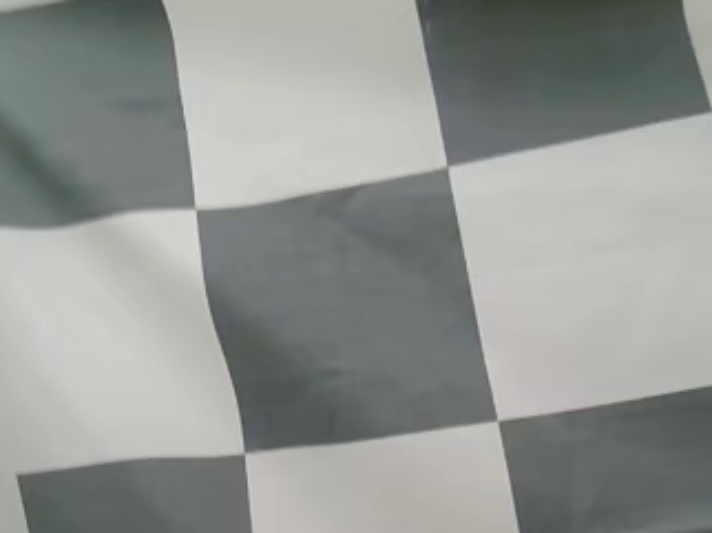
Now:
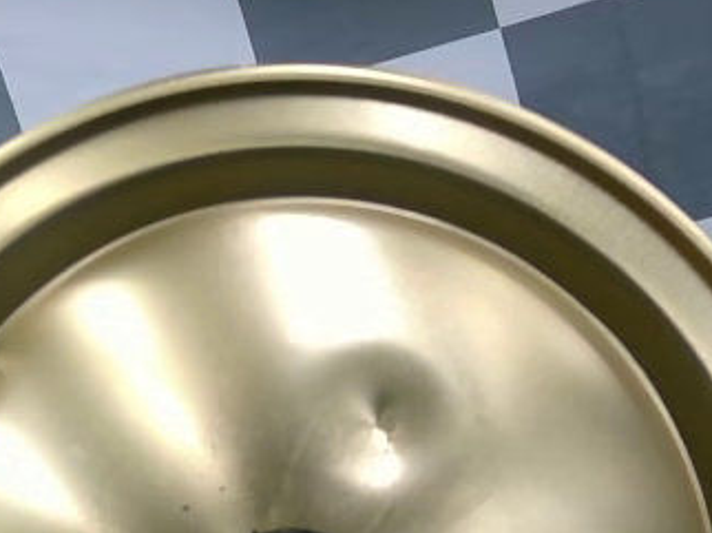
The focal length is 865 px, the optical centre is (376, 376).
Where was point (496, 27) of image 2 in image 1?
[708, 111]
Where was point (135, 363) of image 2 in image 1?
out of view
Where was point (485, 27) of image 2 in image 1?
[694, 111]
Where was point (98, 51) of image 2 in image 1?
[285, 115]
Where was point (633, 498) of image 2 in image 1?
out of view
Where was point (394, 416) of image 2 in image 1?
out of view
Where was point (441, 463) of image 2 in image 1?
out of view
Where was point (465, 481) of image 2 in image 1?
out of view
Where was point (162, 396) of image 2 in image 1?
out of view
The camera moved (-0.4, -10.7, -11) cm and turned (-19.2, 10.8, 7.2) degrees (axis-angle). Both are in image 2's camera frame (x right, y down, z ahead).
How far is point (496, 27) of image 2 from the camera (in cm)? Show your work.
Same point in image 1: (708, 111)
Lens distortion: small
Corrected for the turn = (708, 111) rotated by (19.2, -10.8, -7.2) degrees = (515, -269)
Disparity in y = -269 - 27 = -296 px
Pixels from centre = -269 - 376 = -645 px
Depth = (focal length · move down - pixels from centre · move ahead) / disparity = (865 · (-10.7) - (-645) · (-11)) / (-296) = (-9255.5 - 7095) / (-296) = -16350.5 / (-296) = 55.2 cm
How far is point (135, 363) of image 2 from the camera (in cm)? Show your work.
Same point in image 1: out of view, so can't triangulate
Depth ≈ 14.8 cm
